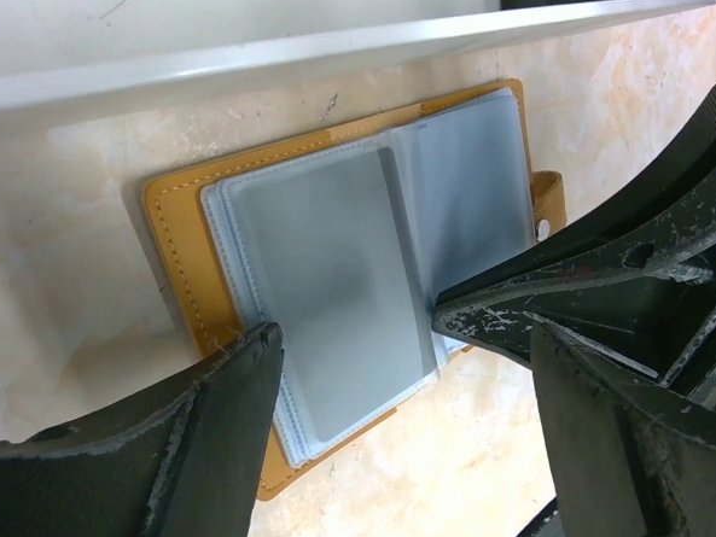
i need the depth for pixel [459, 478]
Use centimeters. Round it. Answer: 23 centimeters
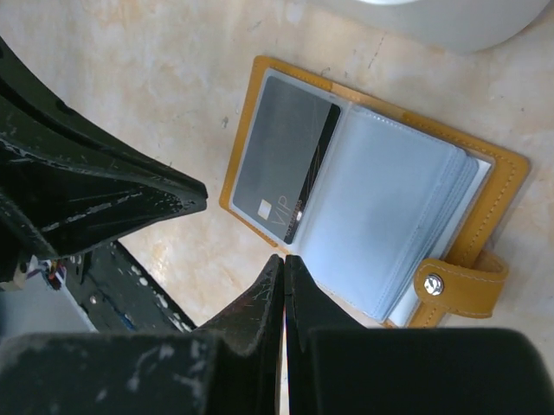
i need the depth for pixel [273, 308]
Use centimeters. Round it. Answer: 9 centimeters
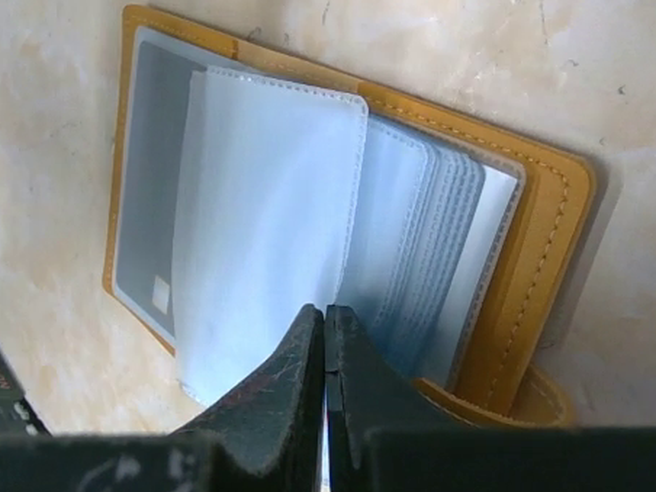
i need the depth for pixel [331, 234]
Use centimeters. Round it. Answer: 15 centimeters
